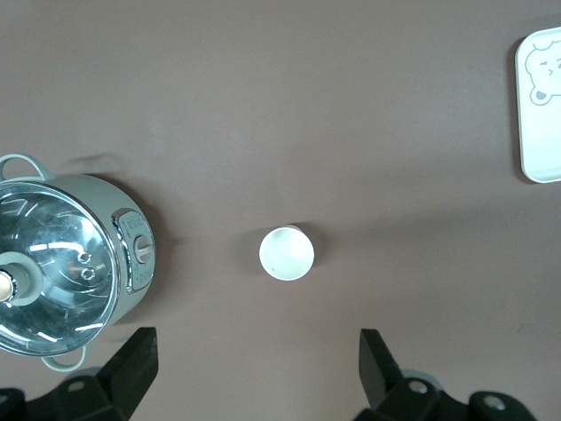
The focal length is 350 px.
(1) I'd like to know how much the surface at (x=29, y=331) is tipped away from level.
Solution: 30°
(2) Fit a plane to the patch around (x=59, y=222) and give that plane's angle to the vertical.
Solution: 81°
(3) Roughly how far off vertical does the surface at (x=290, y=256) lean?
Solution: 63°
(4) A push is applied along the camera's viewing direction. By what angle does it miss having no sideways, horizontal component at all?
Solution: 8°
